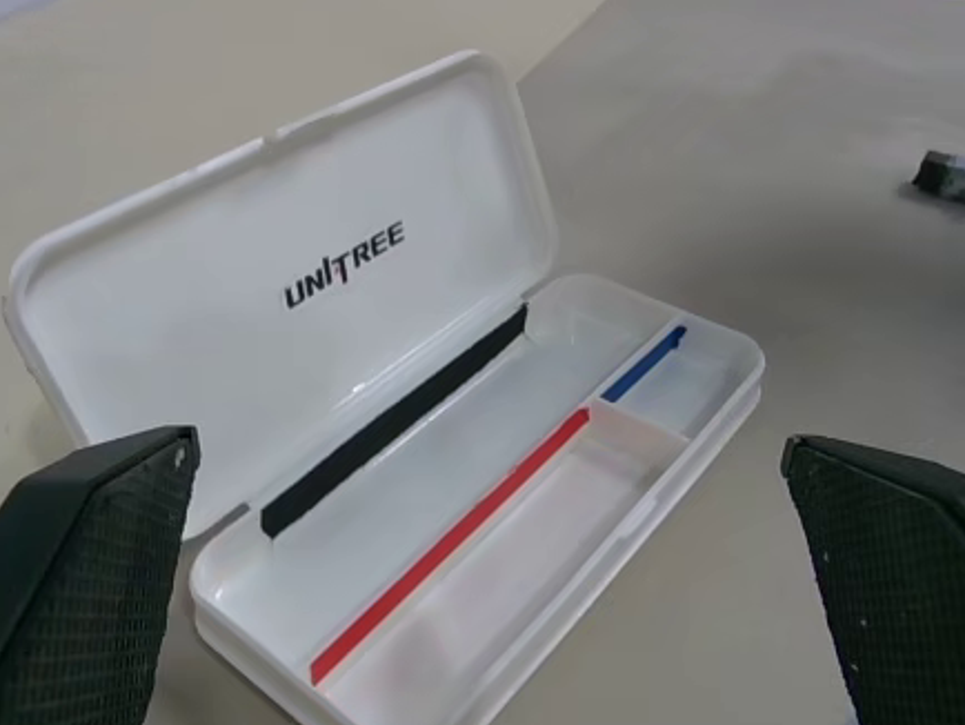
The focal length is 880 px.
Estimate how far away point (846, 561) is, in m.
0.09
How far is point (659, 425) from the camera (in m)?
0.27
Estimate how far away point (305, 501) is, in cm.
26.7
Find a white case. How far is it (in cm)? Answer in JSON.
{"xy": [419, 592], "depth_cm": 24.4}
